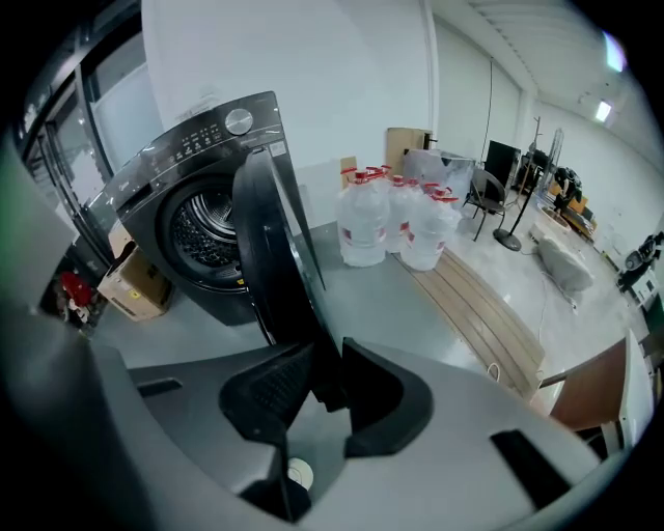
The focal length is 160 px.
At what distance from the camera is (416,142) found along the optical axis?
121.7cm

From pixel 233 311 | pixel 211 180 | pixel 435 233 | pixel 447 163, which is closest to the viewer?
pixel 211 180

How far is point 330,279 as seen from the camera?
91.8 centimetres

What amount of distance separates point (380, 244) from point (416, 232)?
0.24 meters

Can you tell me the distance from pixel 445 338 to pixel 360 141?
1.52 meters

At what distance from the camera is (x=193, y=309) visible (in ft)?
2.80

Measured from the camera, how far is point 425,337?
0.64 m

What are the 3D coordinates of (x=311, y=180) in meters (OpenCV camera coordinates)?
(-0.174, -0.648, 1.153)

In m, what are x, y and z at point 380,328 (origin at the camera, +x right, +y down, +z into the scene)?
(0.223, 0.316, 0.704)

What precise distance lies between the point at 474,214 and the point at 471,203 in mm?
424

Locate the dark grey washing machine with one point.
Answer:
[198,198]

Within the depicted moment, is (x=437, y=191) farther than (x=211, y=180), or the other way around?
(x=437, y=191)

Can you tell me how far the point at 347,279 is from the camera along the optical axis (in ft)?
2.99

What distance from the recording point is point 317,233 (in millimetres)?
1264

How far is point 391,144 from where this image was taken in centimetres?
119.8

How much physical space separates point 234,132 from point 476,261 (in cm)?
178.3

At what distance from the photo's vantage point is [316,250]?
3.656ft

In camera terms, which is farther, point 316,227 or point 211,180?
point 316,227
